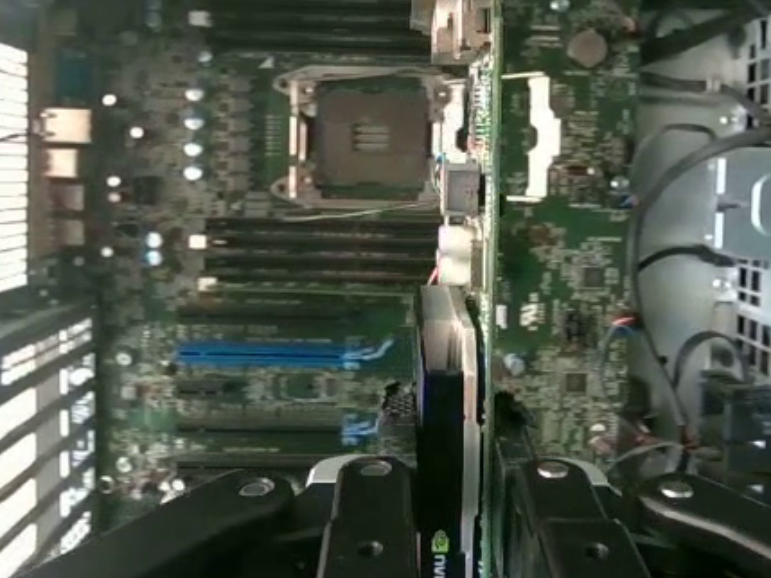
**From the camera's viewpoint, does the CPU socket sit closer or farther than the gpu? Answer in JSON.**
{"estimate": "farther"}

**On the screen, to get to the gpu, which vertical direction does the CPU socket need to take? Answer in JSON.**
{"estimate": "down"}

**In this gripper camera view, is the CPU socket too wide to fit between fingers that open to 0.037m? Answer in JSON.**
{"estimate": true}

